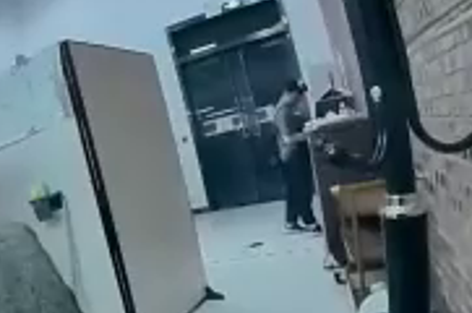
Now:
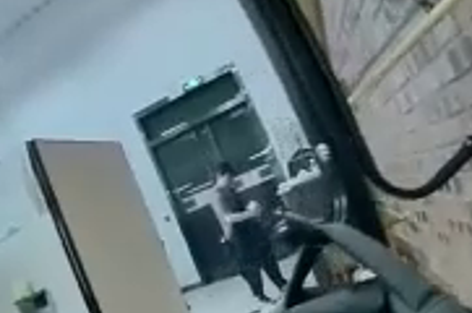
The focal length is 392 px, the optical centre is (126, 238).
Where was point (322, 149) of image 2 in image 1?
[373, 94]
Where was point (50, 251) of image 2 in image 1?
[70, 155]
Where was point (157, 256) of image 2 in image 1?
[174, 175]
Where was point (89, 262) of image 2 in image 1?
[108, 170]
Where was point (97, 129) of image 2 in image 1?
[130, 37]
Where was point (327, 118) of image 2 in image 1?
[382, 68]
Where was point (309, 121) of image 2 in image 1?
[365, 68]
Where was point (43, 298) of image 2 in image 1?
[57, 200]
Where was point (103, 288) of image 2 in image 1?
[117, 197]
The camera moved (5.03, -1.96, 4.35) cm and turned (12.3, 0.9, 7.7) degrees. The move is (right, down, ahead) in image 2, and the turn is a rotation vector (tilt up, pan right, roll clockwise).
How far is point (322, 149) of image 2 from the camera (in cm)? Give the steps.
In image 1: (373, 94)
Lens distortion: too large to triangulate
Depth ≈ 33.1 cm
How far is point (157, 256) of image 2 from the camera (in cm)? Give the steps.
In image 1: (174, 175)
Lens distortion: small
Without the rotation = (174, 175) rotated by (-12.3, -0.9, -7.7) degrees = (164, 254)
Disparity in x = 164 - 157 = 7 px, too small to triangulate
Depth ≈ 266.1 cm
